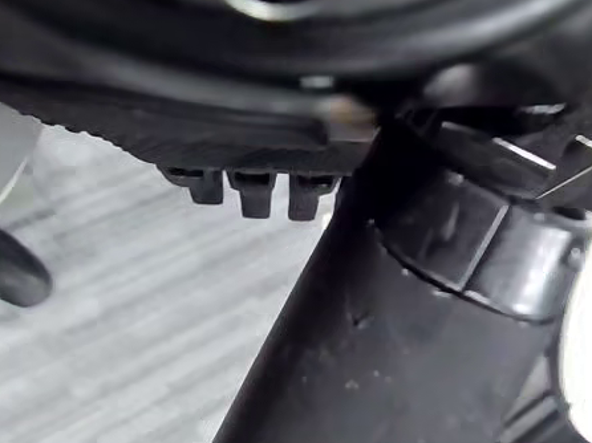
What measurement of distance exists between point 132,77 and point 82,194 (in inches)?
24.21

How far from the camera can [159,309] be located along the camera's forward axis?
0.67 meters

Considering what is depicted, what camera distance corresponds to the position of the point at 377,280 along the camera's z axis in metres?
0.06

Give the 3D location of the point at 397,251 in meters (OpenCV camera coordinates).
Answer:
(0.016, 0.005, 0.063)

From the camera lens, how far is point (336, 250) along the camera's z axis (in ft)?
0.23

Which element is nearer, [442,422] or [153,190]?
[442,422]

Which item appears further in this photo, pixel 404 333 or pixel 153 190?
pixel 153 190

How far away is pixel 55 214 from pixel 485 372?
65.1cm

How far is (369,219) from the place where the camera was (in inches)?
2.58

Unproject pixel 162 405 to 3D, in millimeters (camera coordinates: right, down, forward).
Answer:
(-252, 345, 713)

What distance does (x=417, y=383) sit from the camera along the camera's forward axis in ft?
0.20

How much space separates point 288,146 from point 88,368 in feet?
2.38

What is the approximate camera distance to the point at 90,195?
60.0 cm

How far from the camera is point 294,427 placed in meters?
0.06

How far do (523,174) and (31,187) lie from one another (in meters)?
0.65

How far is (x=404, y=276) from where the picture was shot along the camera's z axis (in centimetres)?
6.3

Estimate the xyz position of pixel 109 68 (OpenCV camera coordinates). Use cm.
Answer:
(-2.4, -1.9, 5.3)

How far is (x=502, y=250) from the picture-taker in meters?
0.06

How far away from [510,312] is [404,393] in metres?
0.02

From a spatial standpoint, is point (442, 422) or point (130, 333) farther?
point (130, 333)
